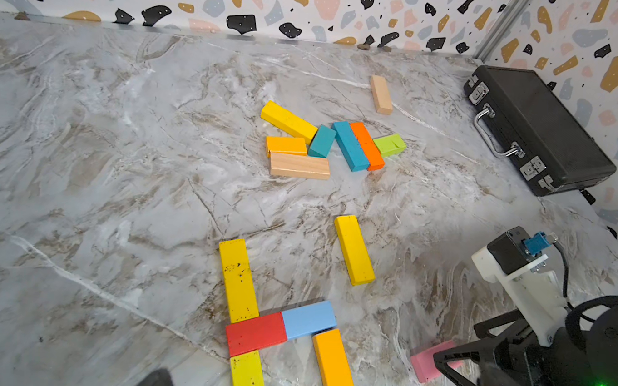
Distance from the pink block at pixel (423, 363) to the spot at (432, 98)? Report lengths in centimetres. They're about 52.2 centimetres apart.
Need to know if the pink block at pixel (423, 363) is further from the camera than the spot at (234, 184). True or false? False
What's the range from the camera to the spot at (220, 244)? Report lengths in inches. 14.2 inches or so.
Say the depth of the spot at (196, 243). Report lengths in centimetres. It's 36.8 centimetres away.
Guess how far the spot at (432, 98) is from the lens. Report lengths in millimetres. It's roughly 671 millimetres from the lens.
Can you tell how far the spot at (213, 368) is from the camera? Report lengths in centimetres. Close to 30.4 centimetres.
